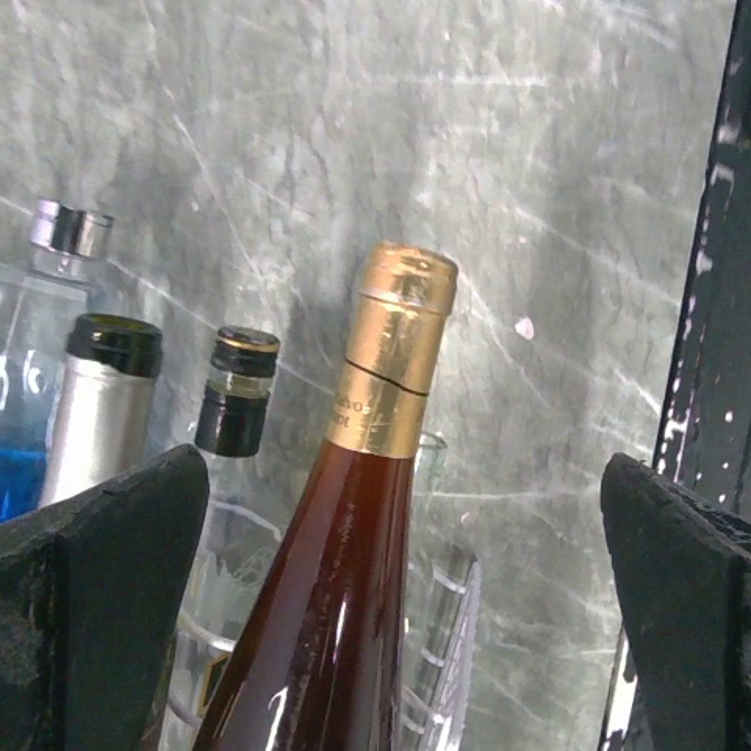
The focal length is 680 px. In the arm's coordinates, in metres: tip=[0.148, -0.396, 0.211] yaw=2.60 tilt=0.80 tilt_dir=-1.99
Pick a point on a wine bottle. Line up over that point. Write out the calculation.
Wine bottle: at (391, 352)
Spot straight below the gripper: (469, 378)
Gap right in the picture ≈ -0.012 m
Gap up in the picture ≈ 0.021 m
Picture right, in the arm's axes = (cos(yaw), sin(yaw)) = (cos(2.60), sin(2.60)) = (-0.857, 0.516)
Picture up, in the arm's axes = (-sin(yaw), cos(yaw)) = (-0.516, -0.857)
Move = gap right × picture right + gap up × picture up = -0.012 × (-0.857, 0.516) + 0.021 × (-0.516, -0.857) = (-0.001, -0.024) m
Goal = tip + move = (0.148, -0.396) + (-0.001, -0.024) = (0.147, -0.420) m
Length of the move = √((-0.001)² + (-0.024)²) = 0.024 m
Lined up to begin with (within 0.02 m)? 0.024 ≥ 0.02, so no
